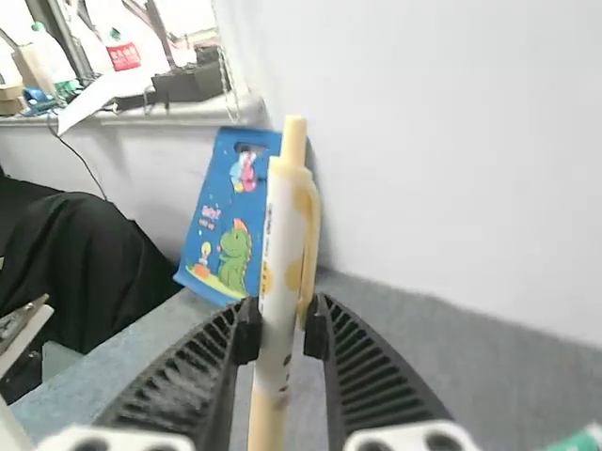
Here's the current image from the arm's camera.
What's the range from the camera to the spot at pixel [257, 248]? I need it in millimeters.
632
How far from the camera would you say the yellow pen @ [282, 216] is? I need it in millimeters.
117
Does the spot at pixel [467, 233] or the spot at pixel [573, 101] sit farther from the camera?
spot at pixel [467, 233]
Looking at this photo, would you say the spot at pixel [393, 147] is nearer to the camera than the spot at pixel [376, 229]? Yes or no?
Yes.
